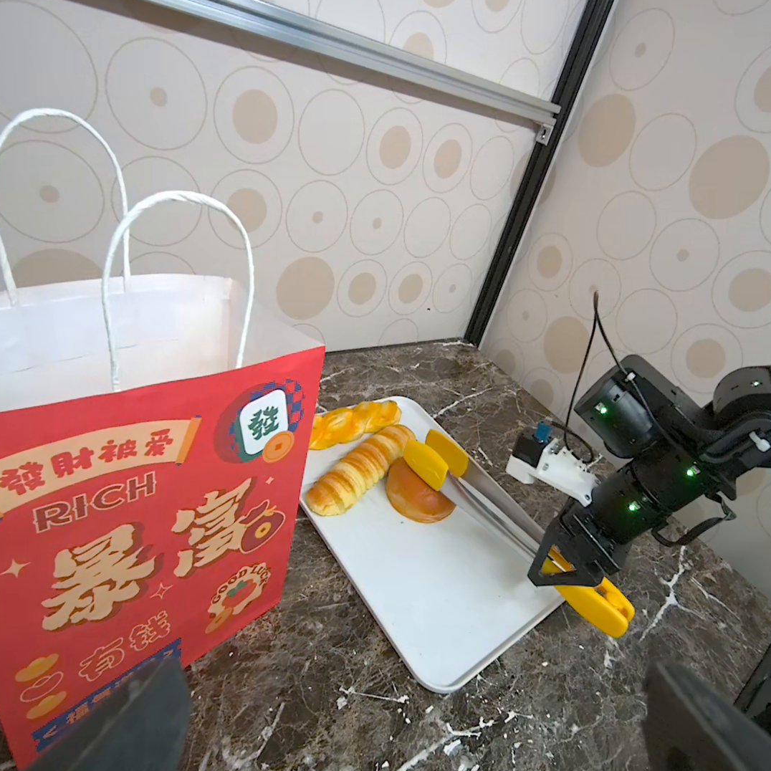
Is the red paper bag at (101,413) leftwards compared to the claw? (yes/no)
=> yes
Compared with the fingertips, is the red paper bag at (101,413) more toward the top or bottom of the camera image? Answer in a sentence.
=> The red paper bag at (101,413) is nearer the top of the camera image than the fingertips.
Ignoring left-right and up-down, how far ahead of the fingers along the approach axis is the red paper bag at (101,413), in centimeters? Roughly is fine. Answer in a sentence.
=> The along-axis distance from the fingertips to the red paper bag at (101,413) works out to 13 centimeters.
